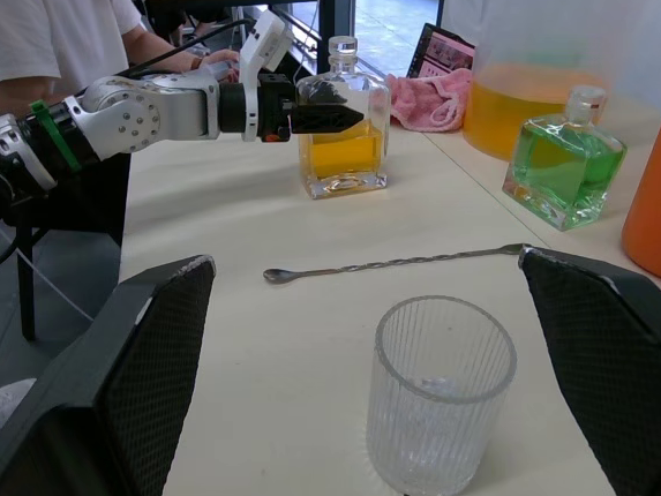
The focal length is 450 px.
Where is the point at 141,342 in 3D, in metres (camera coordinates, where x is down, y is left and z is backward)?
(0.014, 0.028, -0.066)

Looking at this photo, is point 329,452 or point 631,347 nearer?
point 631,347

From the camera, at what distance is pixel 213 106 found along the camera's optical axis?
1.345ft

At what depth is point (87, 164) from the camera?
38.2 centimetres

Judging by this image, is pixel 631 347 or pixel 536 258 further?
pixel 536 258

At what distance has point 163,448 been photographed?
7.2 cm

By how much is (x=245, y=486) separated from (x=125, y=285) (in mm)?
225

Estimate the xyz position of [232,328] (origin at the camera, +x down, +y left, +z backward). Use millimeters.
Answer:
(61, 76, -348)

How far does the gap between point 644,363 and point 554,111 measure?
1.722ft

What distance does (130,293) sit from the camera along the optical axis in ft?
0.235

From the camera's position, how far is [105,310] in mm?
69

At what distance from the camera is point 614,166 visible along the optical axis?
0.433 metres

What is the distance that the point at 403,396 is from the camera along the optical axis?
8.32 inches

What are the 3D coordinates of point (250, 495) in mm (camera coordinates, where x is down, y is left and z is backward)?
(138, 45, -254)

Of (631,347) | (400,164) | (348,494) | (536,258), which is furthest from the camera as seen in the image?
(400,164)

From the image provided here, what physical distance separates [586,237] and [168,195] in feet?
1.442

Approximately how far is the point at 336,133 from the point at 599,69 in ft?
1.041

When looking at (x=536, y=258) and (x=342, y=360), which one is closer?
(x=536, y=258)

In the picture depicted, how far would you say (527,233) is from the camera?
1.495ft

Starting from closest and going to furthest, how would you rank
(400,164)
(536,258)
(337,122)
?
1. (536,258)
2. (337,122)
3. (400,164)

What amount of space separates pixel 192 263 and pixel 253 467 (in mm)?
222

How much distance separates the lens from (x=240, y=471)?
265mm

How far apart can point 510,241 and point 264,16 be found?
317mm
